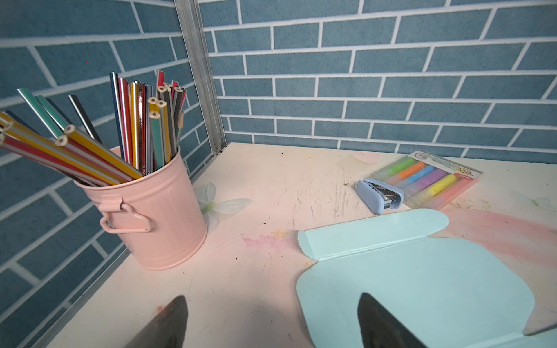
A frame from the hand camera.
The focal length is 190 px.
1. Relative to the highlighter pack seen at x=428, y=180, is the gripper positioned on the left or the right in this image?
left
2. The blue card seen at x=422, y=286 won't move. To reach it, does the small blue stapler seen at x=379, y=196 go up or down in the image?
down
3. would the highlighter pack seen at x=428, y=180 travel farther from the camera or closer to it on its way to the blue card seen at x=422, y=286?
closer
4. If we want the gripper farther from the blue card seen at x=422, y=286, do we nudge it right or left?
left
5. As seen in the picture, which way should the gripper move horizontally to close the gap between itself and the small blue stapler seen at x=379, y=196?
right
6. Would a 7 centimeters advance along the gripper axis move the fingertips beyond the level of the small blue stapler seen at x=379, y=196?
no
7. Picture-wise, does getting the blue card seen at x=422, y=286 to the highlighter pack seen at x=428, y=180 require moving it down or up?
up
